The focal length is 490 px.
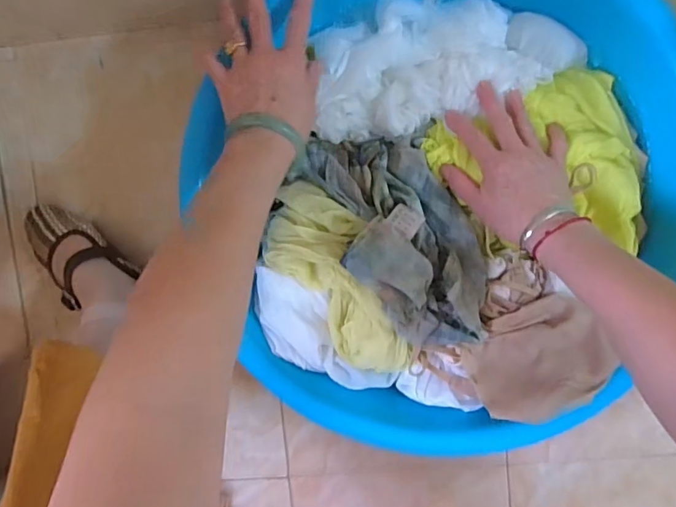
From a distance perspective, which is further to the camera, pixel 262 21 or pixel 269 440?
pixel 269 440

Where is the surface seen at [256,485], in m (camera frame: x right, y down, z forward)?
(-0.114, 0.328, 0.688)

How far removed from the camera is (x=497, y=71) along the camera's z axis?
49.0 cm

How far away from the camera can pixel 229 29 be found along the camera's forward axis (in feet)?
1.415

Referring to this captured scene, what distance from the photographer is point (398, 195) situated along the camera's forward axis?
481 millimetres

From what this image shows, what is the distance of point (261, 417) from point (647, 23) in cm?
62.0

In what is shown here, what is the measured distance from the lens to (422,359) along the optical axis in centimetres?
50.8

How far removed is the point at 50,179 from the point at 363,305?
1.528ft

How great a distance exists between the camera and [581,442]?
654mm

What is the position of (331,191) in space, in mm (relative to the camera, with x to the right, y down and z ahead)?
(-7, -63, 494)

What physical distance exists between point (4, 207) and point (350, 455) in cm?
57.8

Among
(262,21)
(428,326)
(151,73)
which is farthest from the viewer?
(151,73)

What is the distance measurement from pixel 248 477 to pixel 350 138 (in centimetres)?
49.1

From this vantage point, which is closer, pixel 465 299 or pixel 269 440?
pixel 465 299

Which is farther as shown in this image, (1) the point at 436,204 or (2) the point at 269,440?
(2) the point at 269,440

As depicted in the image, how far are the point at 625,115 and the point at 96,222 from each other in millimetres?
656

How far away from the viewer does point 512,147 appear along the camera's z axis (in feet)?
1.495

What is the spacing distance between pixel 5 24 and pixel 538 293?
0.638m

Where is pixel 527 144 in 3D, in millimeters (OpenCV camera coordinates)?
(182, -105, 467)

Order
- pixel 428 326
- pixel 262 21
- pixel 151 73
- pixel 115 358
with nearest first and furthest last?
pixel 115 358 < pixel 262 21 < pixel 428 326 < pixel 151 73

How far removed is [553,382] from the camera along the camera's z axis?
46.0cm

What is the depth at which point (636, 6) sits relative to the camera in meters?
0.425

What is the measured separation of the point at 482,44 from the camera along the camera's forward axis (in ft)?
1.588
